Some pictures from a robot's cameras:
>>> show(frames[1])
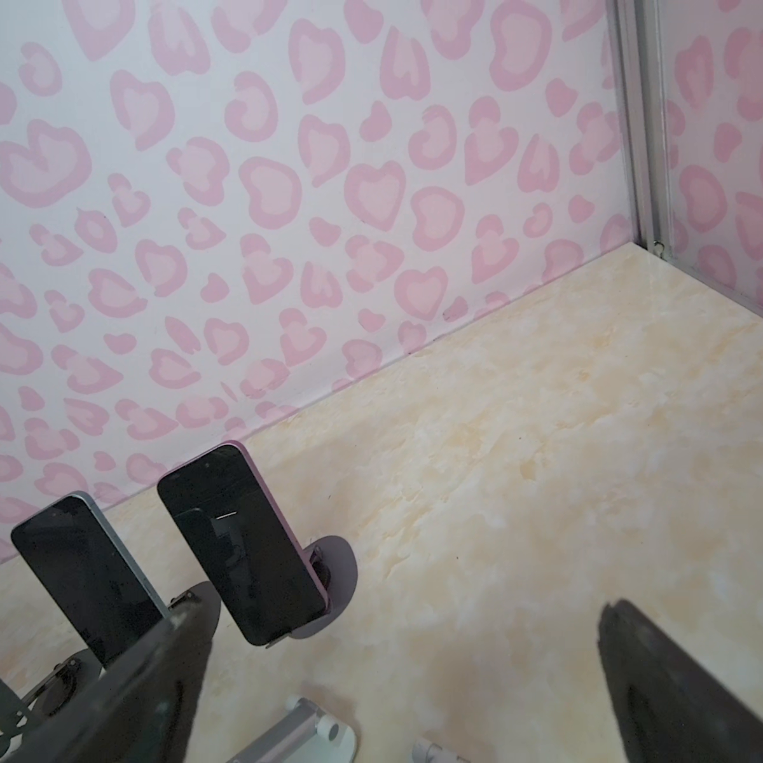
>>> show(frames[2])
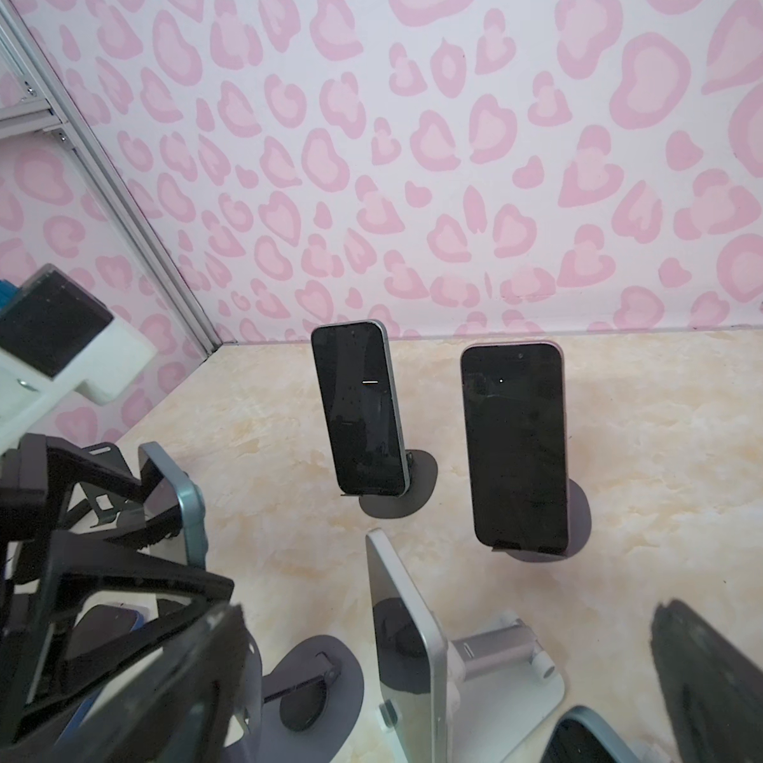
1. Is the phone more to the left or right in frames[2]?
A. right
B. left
A
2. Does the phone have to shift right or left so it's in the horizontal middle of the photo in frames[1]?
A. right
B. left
A
